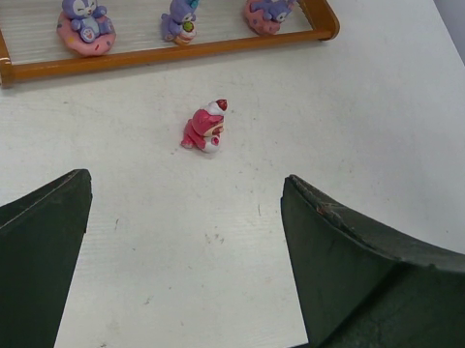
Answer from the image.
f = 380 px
How wide do my fingers need to spread to hold the red-pink plastic figurine at <204, 128>? Report lengths in cm. A rough figure will do. Just the number. -> 4
how far away is the red-pink plastic figurine at <204, 128> from the camera in this shot
Report lengths in cm. A rough figure will do. Just the number. -> 40
